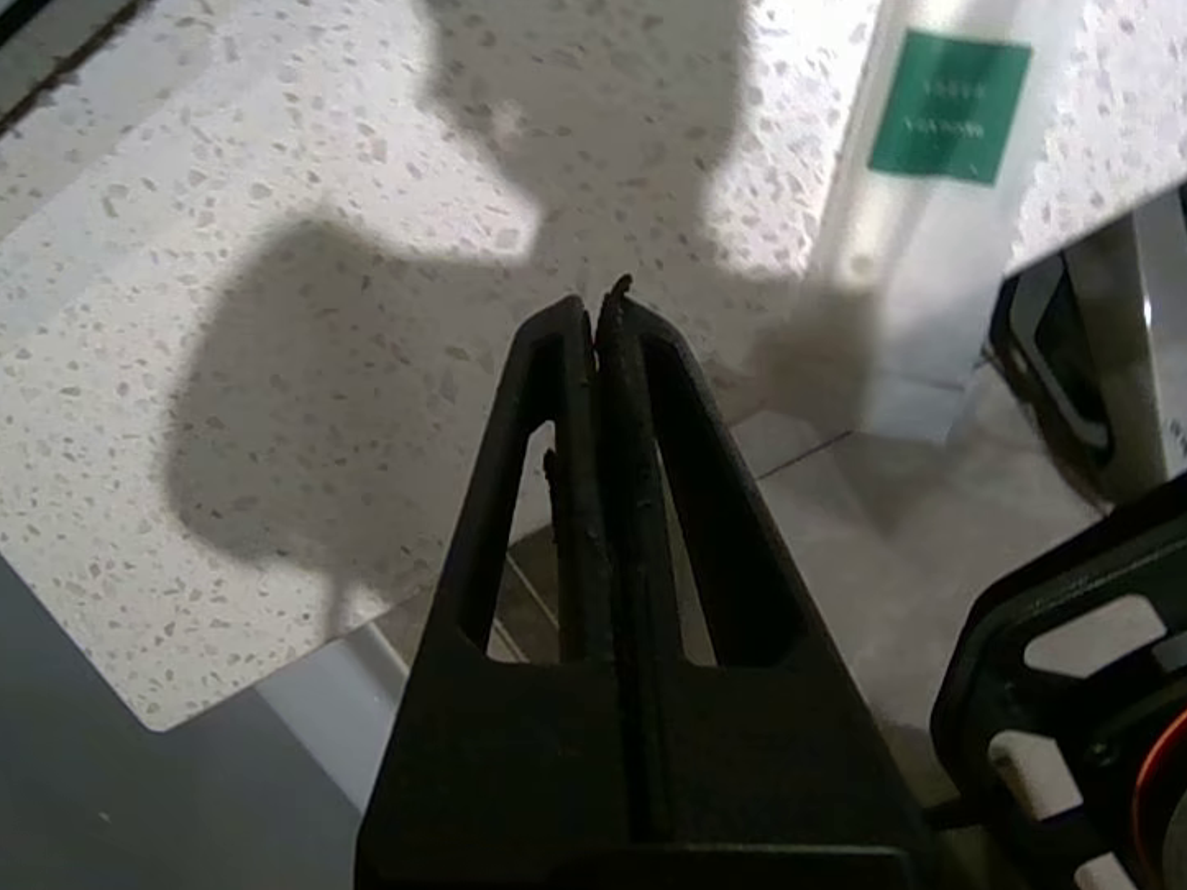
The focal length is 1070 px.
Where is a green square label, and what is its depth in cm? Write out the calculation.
Position in the image: (946, 105)
Edges: (930, 178), (969, 39)
Apparent size = √((969 - 930)² + (178 - 39)²) = 144 px
True size ≈ 2.7 cm
Distance = focal length × true size / apparent size = 1070 × 2.7 / 144 = 20.1 cm
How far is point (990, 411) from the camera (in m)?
1.085
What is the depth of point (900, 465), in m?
1.125
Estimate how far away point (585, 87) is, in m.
0.232
